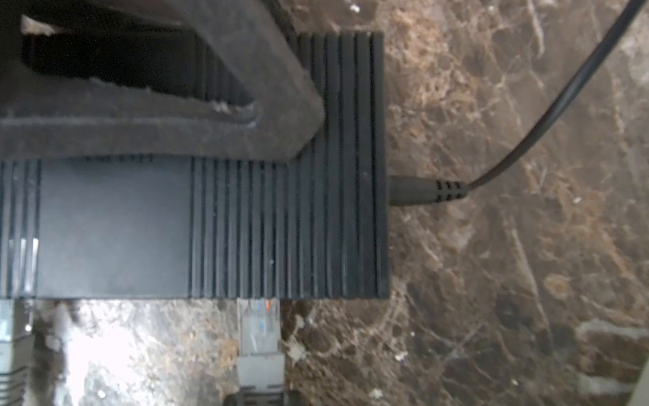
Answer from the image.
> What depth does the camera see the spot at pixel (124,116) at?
2.5 inches
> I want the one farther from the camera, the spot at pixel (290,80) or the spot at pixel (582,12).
the spot at pixel (582,12)
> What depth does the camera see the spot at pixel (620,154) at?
5.4 inches
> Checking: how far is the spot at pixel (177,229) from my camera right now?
3.1 inches
